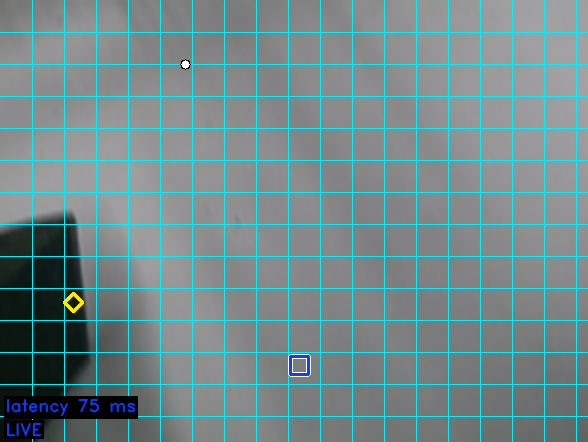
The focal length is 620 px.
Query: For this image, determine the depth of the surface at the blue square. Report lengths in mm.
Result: Roughly 96 millimetres.
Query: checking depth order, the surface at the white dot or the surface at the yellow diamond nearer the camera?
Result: The surface at the yellow diamond.
